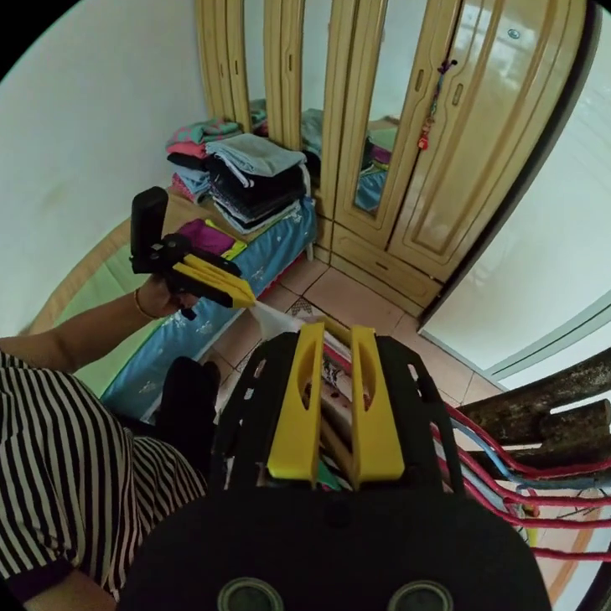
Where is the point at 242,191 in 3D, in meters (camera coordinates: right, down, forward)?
(-0.374, -0.660, 1.284)

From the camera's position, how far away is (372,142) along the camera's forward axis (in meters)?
1.167

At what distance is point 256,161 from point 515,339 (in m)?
1.960

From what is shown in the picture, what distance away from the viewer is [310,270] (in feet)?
7.101

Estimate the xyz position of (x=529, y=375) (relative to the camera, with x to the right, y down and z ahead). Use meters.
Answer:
(1.738, 0.501, 1.238)

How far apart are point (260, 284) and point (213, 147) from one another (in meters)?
0.952

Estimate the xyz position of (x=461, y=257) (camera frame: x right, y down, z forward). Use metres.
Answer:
(0.937, -0.320, 1.229)

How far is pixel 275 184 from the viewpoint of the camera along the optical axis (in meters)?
1.373

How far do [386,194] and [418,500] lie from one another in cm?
150.8

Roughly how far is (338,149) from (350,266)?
969 millimetres

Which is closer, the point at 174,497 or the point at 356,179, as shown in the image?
the point at 174,497

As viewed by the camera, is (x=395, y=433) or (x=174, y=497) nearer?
(x=395, y=433)

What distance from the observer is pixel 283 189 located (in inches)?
56.27

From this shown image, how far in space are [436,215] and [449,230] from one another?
114 mm

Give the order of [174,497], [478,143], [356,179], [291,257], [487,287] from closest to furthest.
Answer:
[174,497] → [478,143] → [487,287] → [356,179] → [291,257]

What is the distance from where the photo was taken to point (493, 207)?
894mm

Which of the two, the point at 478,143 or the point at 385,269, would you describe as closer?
the point at 478,143

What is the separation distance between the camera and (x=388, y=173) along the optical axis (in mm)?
1177

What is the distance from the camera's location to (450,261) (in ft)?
4.267

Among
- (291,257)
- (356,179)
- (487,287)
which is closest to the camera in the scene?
(487,287)

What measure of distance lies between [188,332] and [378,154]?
1.480 m

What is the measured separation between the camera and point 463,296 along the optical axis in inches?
49.87

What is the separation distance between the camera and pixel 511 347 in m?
1.208
